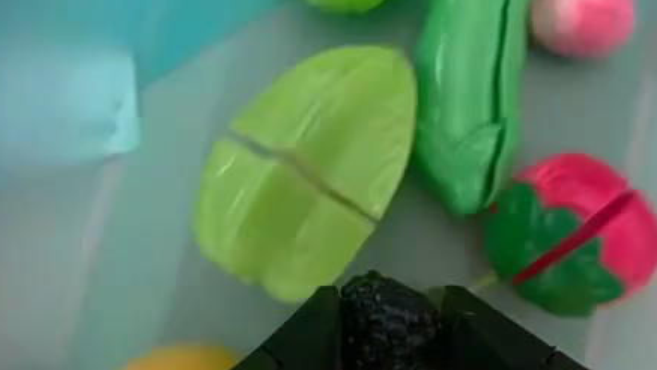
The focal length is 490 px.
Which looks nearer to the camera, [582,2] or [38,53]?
[582,2]

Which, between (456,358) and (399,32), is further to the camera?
(399,32)

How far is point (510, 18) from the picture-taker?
0.451 feet

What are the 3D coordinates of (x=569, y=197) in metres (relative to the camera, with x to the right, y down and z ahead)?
(0.061, 0.003, 0.121)

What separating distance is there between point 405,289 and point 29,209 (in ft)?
0.44

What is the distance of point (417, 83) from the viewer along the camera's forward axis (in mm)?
144

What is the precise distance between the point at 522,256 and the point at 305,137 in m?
0.06

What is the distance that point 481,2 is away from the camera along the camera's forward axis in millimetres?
139

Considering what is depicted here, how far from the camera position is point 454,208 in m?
0.14

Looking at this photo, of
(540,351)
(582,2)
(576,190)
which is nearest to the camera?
(540,351)

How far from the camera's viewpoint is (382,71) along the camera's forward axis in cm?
13.3

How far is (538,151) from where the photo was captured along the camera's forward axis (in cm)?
16.0

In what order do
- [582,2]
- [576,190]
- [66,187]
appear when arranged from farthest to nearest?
[66,187]
[582,2]
[576,190]

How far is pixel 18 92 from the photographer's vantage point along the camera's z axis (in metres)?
0.17

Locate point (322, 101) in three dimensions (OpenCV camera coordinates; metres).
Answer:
(-0.001, -0.021, 0.128)

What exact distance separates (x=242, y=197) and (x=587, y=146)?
4.51 inches

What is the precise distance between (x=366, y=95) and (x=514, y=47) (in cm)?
4.6

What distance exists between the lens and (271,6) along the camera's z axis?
0.18m

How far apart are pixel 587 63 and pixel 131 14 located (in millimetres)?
158

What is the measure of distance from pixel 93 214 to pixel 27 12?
0.08 meters

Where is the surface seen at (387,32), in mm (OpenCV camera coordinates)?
(20, -52, 171)

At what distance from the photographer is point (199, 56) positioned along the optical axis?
175mm
